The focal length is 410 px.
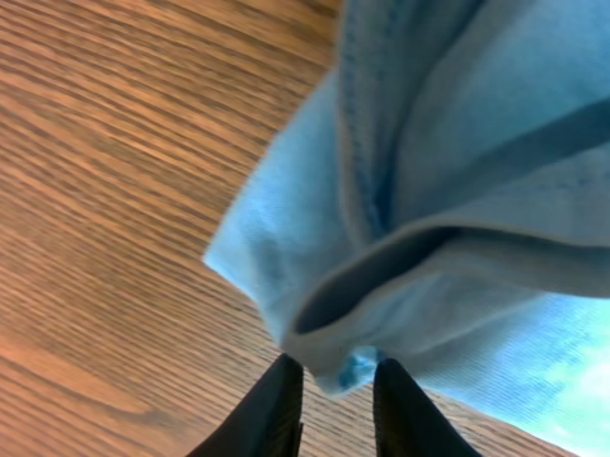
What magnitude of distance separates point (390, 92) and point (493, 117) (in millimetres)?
23

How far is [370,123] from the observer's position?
0.09 metres

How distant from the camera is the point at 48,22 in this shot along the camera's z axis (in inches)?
4.43

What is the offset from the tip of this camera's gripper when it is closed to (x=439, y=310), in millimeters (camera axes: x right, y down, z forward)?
(26, -14, 5)

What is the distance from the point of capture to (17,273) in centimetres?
15.0

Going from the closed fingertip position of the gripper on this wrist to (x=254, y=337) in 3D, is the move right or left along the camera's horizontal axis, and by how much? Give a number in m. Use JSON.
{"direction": "left", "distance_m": 0.022}

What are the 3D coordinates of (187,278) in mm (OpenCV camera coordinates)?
(-35, 15, 127)

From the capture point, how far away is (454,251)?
9.3cm

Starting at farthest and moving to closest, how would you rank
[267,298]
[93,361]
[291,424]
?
[93,361] → [267,298] → [291,424]

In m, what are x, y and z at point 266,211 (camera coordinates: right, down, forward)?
(-0.010, -0.004, 0.108)

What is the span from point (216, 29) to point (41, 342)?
0.430 ft

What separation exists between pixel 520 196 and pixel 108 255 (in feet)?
0.39

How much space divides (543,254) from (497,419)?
0.170 feet

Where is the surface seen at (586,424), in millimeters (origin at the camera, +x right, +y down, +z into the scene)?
(74, 51, 101)

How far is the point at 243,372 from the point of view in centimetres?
13.2

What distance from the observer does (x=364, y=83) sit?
0.09 m

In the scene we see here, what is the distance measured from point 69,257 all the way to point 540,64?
14.4cm

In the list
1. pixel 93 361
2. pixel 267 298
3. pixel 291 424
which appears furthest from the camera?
pixel 93 361

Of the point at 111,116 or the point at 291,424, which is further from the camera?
the point at 111,116

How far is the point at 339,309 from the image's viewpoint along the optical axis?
10.6 centimetres

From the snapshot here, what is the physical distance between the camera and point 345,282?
4.04 inches

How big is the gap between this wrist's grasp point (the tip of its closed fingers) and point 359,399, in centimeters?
3.3

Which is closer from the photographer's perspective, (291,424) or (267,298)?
(291,424)

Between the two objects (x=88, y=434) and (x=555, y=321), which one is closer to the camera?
(x=555, y=321)

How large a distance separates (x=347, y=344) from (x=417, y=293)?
0.02 metres

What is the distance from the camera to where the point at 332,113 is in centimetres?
9.5

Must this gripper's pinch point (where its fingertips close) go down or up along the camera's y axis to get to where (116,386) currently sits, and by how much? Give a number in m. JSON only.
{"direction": "down", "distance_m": 0.023}
